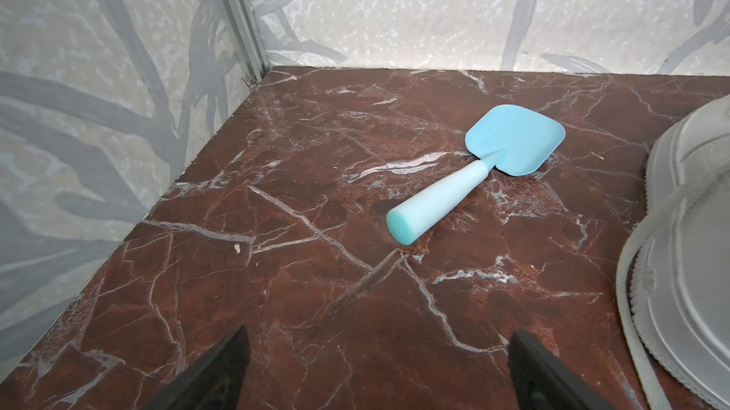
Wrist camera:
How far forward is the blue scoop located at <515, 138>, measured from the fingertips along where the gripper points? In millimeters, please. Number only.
184

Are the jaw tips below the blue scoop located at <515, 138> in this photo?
Yes

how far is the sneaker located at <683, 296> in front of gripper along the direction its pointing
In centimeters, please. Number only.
3.6

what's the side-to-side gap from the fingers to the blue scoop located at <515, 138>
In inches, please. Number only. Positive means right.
5.2

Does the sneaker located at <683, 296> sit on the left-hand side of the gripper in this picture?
No

